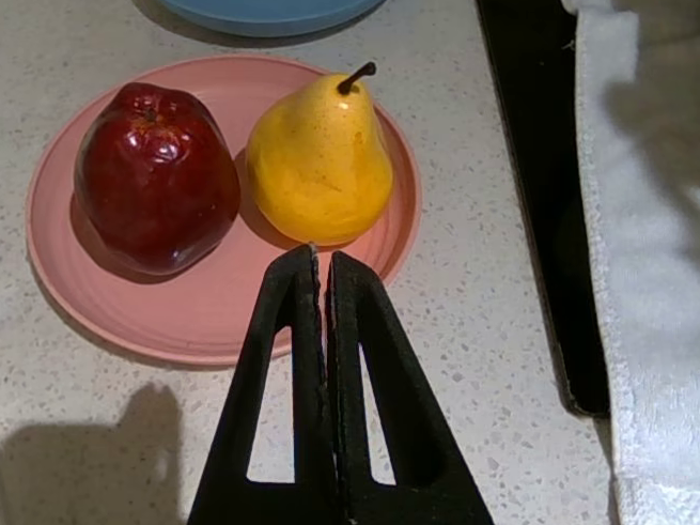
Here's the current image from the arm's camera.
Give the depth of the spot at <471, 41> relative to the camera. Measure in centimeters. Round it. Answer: I'd say 46 centimeters.
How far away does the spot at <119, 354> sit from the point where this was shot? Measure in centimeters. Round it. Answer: 31 centimeters or so.
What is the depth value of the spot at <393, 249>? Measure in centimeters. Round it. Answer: Close to 35 centimeters.
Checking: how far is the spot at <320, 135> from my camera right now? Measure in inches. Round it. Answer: Roughly 12 inches from the viewpoint.
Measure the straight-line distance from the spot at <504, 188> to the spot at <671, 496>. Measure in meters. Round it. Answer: roughly 0.17 meters
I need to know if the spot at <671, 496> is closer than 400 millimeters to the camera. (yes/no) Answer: Yes.
